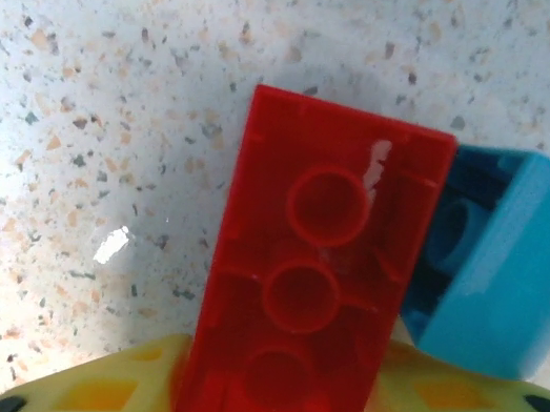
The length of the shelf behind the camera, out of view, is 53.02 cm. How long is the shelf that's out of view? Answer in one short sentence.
The shelf is 53.02 cm long.
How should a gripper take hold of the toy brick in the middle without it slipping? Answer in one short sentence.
Squeeze it gently but firmly across its two long, flat sides.
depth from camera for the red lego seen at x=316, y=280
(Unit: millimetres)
Approx. 69 mm
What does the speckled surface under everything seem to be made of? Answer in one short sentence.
It looks like terrazzo or a similar speckled stone material.
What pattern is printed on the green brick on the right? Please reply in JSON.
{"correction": "The brick on the right is blue, not green, and no printed pattern is visible on it."}
